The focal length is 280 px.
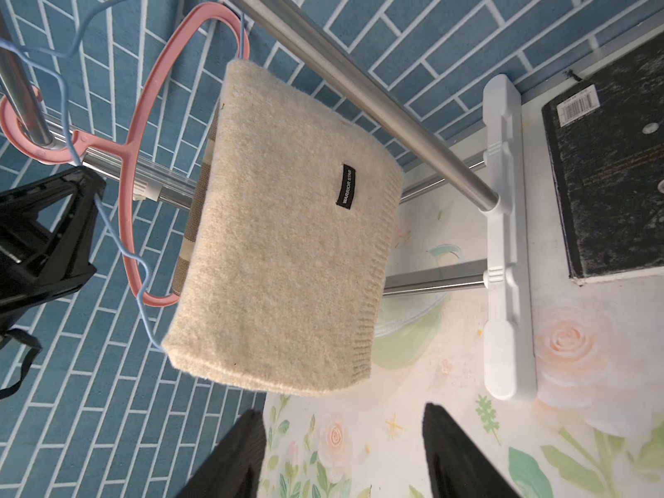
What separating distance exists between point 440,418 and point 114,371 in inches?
30.56

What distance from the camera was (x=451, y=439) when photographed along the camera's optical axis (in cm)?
7.3

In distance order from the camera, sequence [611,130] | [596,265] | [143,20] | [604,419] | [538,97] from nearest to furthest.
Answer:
[604,419]
[596,265]
[611,130]
[538,97]
[143,20]

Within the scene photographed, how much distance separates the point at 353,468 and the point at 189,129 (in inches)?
26.48

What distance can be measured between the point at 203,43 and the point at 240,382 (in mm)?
458

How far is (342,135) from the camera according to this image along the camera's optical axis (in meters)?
0.306

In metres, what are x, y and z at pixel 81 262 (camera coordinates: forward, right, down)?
(0.233, -0.205, 0.010)

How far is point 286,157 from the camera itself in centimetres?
27.4

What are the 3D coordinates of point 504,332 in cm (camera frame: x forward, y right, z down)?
(27.5, 17.4, 7.8)

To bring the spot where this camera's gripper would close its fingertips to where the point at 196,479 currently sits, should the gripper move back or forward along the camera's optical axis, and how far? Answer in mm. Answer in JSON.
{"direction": "back", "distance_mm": 31}

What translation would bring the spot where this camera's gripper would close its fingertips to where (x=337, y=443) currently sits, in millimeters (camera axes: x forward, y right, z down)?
(377, 8, 257)

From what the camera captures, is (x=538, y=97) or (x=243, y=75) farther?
(x=538, y=97)

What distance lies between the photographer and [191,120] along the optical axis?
1.909 feet

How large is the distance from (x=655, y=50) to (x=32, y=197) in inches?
21.60

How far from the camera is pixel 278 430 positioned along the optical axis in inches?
25.17

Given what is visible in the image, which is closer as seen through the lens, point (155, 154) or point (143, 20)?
point (143, 20)

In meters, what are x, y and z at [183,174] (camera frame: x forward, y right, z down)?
(0.768, -0.400, -0.185)

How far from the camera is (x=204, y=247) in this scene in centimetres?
23.7

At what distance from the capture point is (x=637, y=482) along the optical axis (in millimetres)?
203

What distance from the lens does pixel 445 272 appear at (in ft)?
1.345

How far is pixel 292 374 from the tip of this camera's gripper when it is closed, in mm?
176

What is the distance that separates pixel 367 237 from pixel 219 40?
1.203ft

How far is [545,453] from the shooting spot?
251 mm

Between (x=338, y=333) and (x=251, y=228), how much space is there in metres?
0.129

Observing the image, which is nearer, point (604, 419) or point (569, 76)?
point (604, 419)

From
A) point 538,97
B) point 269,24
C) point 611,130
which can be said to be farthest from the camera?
point 538,97

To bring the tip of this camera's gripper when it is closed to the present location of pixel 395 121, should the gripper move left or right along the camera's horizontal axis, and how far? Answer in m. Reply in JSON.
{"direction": "right", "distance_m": 0.050}
